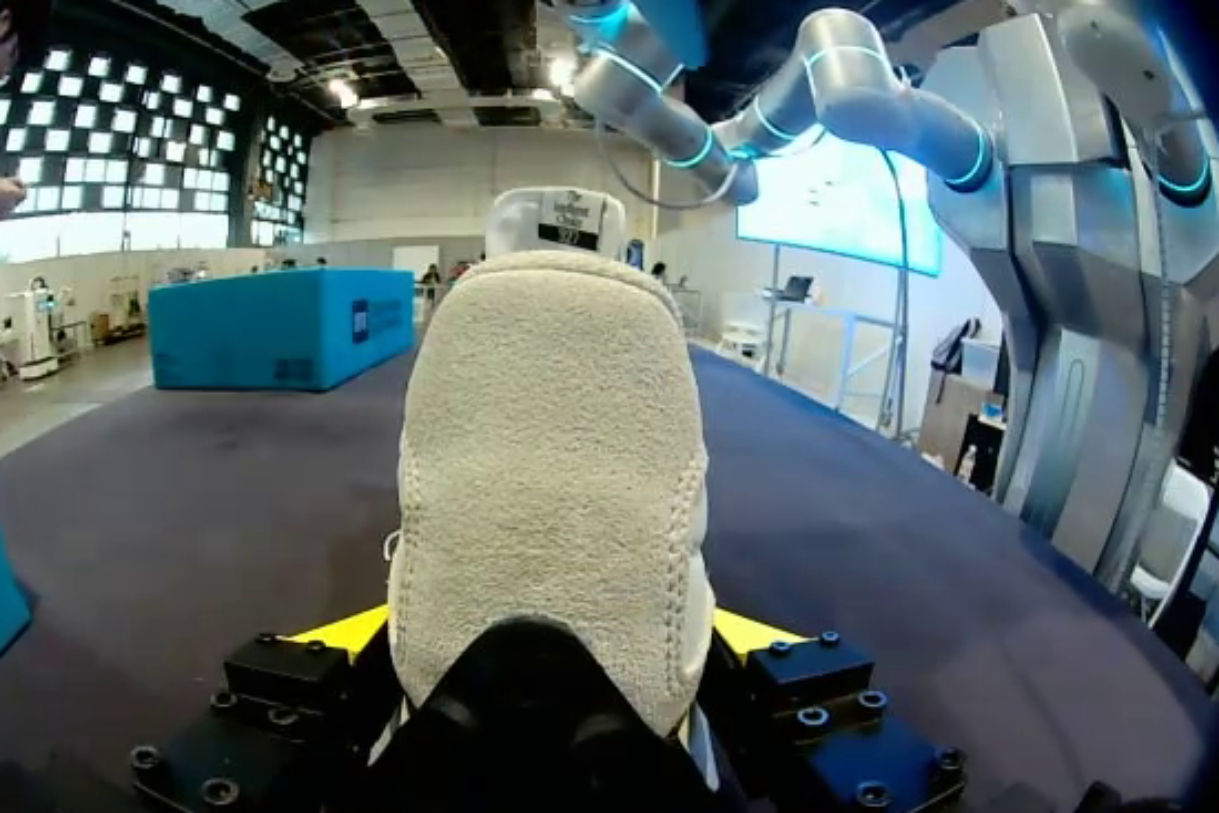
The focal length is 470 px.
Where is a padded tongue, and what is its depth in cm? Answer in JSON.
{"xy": [552, 459], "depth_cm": 8.3}
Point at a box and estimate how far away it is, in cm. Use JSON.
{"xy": [302, 331], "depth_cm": 46.0}
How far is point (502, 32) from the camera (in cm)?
424.7
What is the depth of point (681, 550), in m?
0.082
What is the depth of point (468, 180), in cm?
650.1
